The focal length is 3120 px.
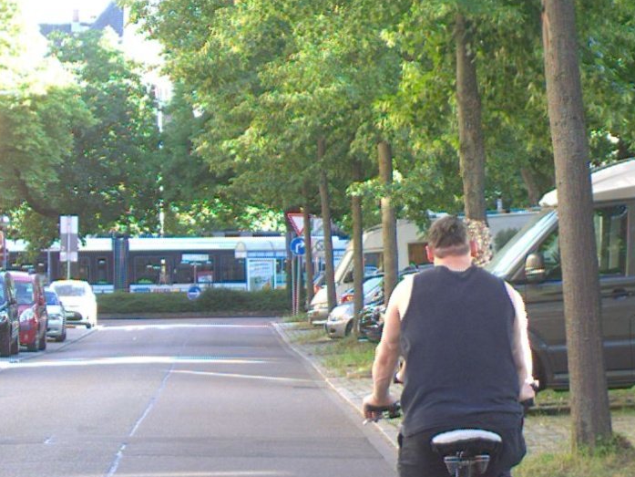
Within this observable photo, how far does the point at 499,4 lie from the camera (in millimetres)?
32952

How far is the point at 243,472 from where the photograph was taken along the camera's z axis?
77.1 feet

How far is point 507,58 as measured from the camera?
3744 centimetres

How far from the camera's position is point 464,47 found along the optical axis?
122ft

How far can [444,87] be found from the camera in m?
37.2

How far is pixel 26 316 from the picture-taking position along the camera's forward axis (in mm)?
63302
